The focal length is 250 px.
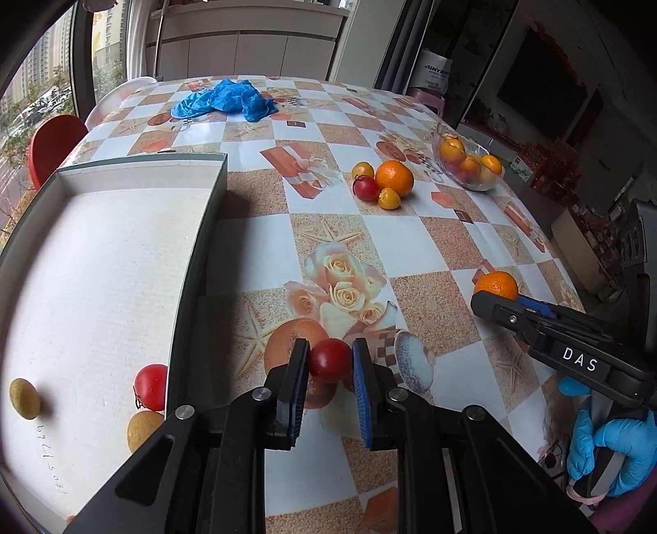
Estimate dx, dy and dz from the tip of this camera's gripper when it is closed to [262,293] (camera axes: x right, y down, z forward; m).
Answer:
(-0.042, -0.027, 0.022)

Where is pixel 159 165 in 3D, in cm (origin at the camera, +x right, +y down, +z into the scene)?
(-14.5, -9.7, 16.1)

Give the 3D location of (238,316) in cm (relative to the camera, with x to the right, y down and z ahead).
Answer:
(-5.4, 2.1, 14.1)

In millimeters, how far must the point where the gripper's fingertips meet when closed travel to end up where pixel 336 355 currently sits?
24

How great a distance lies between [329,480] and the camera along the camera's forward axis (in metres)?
0.10

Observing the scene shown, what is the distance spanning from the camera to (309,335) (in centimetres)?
14.5

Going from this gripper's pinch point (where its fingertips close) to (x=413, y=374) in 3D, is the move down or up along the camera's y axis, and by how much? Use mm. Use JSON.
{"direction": "down", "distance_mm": 24}

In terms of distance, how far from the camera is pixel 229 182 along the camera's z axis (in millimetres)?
201

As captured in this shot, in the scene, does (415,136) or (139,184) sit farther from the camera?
(415,136)

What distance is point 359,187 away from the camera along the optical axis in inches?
8.49

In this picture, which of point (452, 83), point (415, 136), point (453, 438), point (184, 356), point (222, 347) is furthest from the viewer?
point (452, 83)

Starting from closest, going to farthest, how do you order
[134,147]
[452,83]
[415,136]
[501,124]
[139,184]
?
[139,184]
[134,147]
[415,136]
[452,83]
[501,124]

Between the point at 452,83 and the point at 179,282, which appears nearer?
the point at 179,282

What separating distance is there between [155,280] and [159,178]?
102 mm

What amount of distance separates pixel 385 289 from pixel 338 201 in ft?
0.30

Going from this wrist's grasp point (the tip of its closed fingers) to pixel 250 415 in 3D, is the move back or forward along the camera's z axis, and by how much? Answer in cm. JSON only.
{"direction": "back", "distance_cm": 6.3}

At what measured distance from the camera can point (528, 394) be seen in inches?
5.99

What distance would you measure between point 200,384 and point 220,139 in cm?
25.7

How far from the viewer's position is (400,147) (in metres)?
0.32

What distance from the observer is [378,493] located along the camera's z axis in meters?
0.10

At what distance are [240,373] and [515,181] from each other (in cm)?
314.0

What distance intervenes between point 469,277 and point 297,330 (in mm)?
160

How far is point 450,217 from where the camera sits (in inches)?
9.88

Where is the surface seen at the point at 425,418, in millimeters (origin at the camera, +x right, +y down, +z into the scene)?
(29, 42, 66)

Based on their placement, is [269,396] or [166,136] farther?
[166,136]

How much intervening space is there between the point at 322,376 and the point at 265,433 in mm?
44

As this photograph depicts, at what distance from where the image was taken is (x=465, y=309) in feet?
0.60
